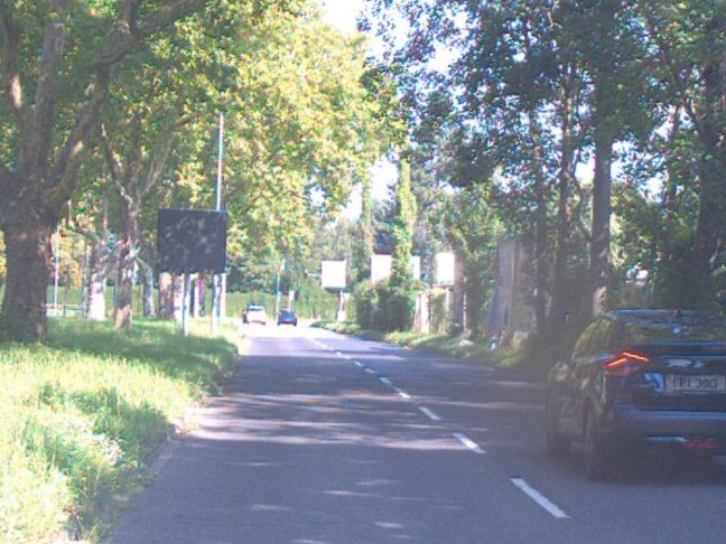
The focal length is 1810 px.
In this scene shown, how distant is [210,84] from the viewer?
2037 inches

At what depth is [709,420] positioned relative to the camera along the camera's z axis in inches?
611

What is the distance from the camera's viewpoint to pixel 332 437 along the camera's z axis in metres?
21.8

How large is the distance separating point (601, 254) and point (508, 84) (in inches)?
161

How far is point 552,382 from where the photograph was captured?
1453 inches

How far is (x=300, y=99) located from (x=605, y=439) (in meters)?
41.8

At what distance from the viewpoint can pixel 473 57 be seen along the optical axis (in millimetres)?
46394

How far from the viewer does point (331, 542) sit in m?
12.3

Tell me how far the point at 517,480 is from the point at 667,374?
1846 mm

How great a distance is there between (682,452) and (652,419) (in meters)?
0.37

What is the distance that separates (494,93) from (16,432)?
2767 centimetres

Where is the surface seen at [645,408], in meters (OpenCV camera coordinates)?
(2.43, 1.11, 15.57)

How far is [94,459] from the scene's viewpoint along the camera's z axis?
14042 millimetres

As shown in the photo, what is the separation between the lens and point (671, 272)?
32387 mm

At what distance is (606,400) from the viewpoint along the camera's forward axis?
15.9 metres

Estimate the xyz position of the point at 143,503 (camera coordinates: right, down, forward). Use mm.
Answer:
(-1710, 1726, 14114)

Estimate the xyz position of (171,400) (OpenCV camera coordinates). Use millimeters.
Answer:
(-2511, 1611, 23684)

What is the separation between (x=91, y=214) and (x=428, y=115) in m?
31.6
